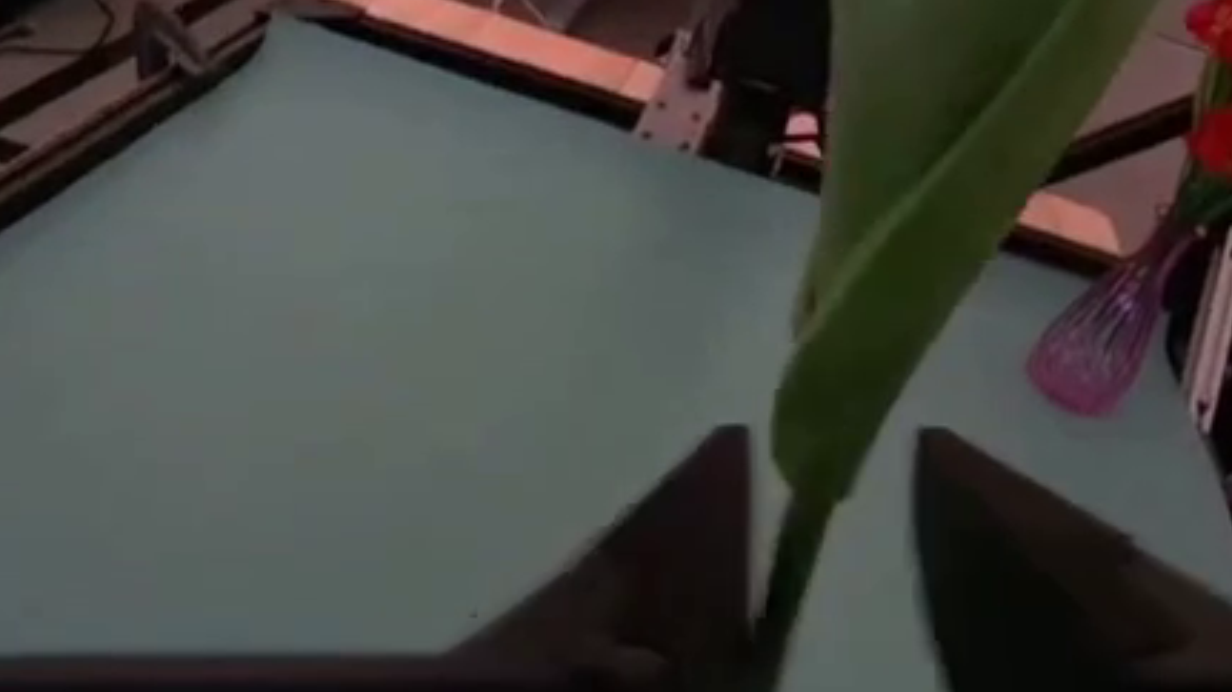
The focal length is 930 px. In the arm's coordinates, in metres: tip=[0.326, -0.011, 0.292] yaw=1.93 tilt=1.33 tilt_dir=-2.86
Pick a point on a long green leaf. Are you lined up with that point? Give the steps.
Long green leaf: pixel (967, 55)
Where the gripper would land, going straight down: (843, 479)
Gap right in the picture: about -0.007 m (measured in the arm's xy plane; from this camera angle, the point appears right of the landing spot)
Gap up in the picture: about 0.002 m
Picture right, in the arm's axes = (cos(yaw), sin(yaw)) = (cos(1.93), sin(1.93)) = (-0.352, 0.936)
Picture up, in the arm's axes = (-sin(yaw), cos(yaw)) = (-0.936, -0.352)
Move = gap right * picture right + gap up * picture up = -0.007 * (-0.352, 0.936) + 0.002 * (-0.936, -0.352) = (0.001, -0.007) m
Goal = tip + move = (0.326, -0.011) + (0.001, -0.007) = (0.327, -0.018) m
Length of the move = sqrt(0.001^2 + (-0.007)^2) = 0.007 m
Lined up (within 0.02 m)? 0.007 < 0.02, so yes
